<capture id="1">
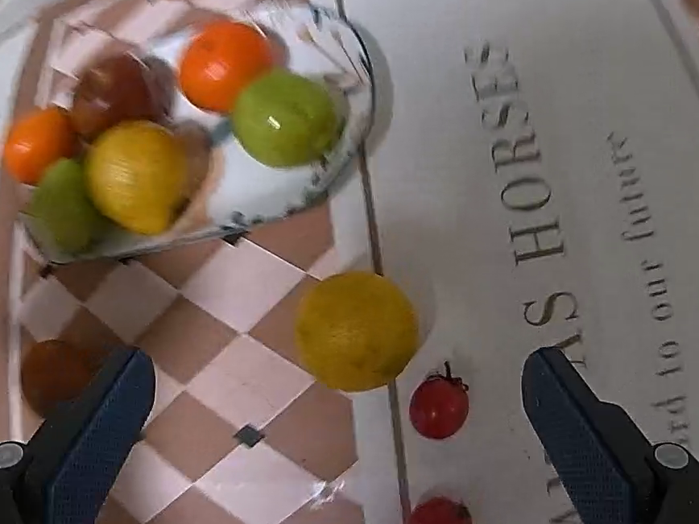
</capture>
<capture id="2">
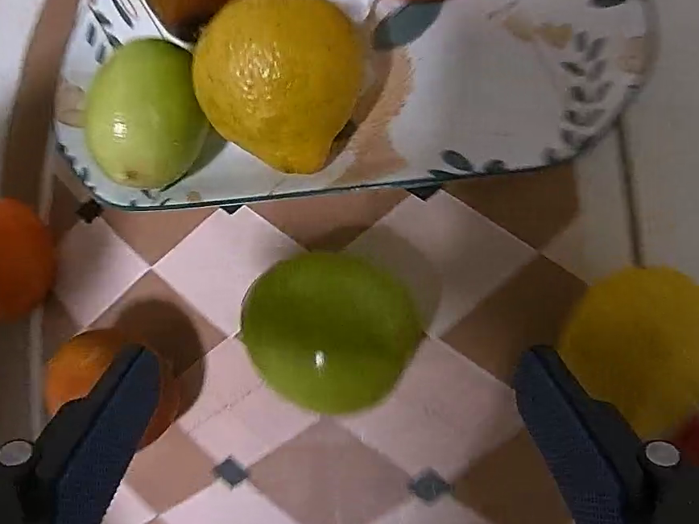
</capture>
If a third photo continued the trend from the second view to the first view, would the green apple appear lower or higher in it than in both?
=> Higher.
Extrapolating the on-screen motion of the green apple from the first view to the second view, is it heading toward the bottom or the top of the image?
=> The bottom.
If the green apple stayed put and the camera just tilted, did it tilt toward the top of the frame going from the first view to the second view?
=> Yes.
